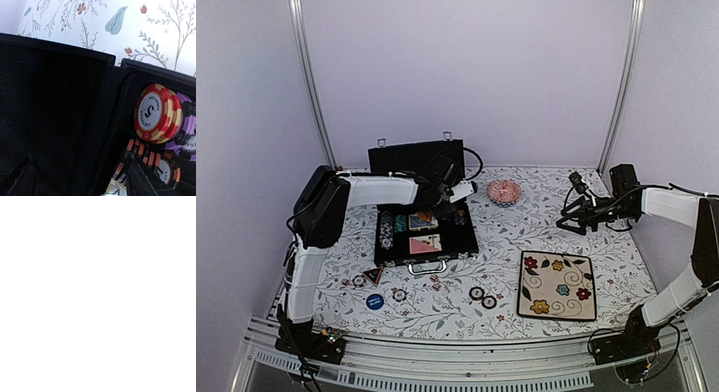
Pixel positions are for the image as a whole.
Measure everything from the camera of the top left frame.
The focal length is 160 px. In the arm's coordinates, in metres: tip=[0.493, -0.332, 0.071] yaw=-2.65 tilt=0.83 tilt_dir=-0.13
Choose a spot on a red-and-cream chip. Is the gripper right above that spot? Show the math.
Red-and-cream chip: at (157, 112)
Where the gripper would land: (105, 149)
Error right in the picture ~ 0.036 m
Error up in the picture ~ 0.032 m
Picture right, in the arm's axes = (cos(yaw), sin(yaw)) = (cos(-2.65), sin(-2.65)) = (-0.882, -0.472)
Picture up, in the arm's axes = (-sin(yaw), cos(yaw)) = (0.472, -0.882)
Move = error right * picture right + error up * picture up = 0.036 * (-0.882, -0.472) + 0.032 * (0.472, -0.882) = (-0.017, -0.045) m
Target = tip + move = (0.493, -0.332) + (-0.017, -0.045) = (0.476, -0.377) m
Length of the move = sqrt((-0.017)**2 + (-0.045)**2) = 0.048 m
Lined up (within 0.02 m)? 0.048 >= 0.02, so no
